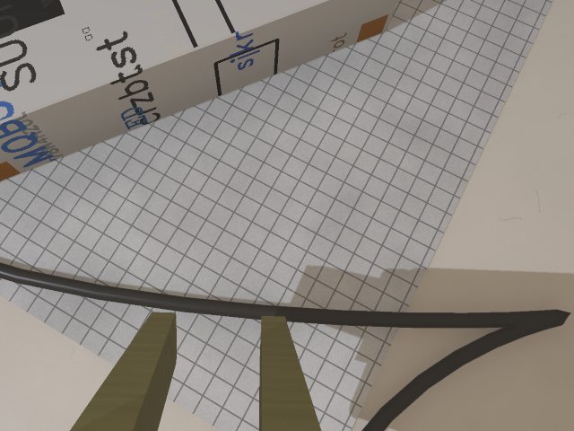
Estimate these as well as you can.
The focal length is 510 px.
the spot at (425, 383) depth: 0.200 meters
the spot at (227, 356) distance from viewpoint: 0.204 meters
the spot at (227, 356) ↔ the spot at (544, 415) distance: 0.126 meters
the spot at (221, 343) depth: 0.206 meters
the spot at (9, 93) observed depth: 0.187 meters
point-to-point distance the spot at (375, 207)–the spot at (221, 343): 0.088 meters
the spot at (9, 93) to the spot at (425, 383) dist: 0.193 meters
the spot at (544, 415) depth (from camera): 0.206 meters
